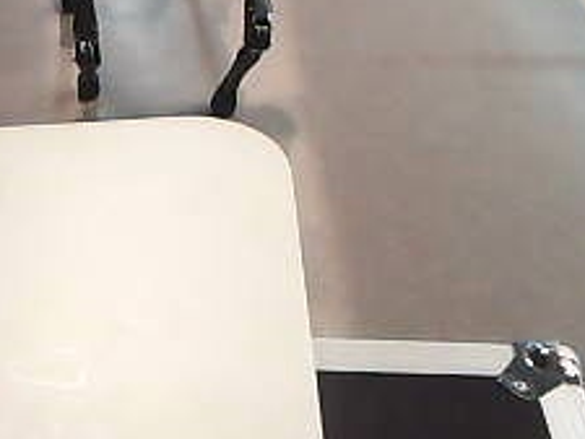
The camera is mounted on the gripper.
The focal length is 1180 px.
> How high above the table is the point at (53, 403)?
0.0 centimetres.
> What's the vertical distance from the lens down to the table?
29.6 centimetres.
